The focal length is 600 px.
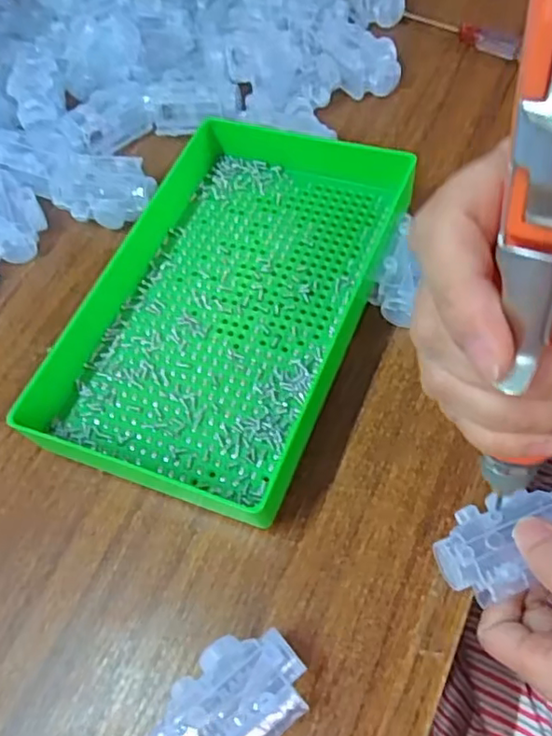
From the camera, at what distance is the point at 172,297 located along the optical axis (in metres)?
0.382

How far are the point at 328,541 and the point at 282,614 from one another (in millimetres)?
43

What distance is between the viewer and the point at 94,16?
0.504m

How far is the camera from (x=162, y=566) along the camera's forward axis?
306mm

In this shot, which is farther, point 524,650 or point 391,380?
point 391,380

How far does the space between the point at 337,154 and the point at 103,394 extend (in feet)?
0.683

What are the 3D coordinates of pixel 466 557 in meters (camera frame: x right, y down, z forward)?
(0.087, 0.088, 0.260)

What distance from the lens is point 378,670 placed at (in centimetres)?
26.3

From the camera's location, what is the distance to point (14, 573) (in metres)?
0.314

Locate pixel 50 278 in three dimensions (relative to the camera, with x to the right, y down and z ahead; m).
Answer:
(-0.150, -0.055, 0.425)

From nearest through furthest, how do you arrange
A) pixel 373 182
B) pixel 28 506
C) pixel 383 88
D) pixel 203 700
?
pixel 203 700 → pixel 28 506 → pixel 373 182 → pixel 383 88

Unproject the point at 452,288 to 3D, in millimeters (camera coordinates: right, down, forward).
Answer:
(47, -19, 159)

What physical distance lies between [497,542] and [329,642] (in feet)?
0.302

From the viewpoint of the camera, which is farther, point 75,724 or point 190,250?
point 190,250

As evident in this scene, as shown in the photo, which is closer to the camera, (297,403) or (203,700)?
(203,700)

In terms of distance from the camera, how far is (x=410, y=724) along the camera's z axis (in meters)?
0.248

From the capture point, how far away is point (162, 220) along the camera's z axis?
0.411 meters

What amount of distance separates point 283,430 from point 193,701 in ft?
0.454

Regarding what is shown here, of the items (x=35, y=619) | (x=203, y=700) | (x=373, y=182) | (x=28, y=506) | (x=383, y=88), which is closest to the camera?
(x=203, y=700)

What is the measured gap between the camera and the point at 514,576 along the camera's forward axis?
25.1 centimetres

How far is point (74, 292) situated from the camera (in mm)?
411

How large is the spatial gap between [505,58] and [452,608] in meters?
0.404

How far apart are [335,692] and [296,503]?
0.309 feet
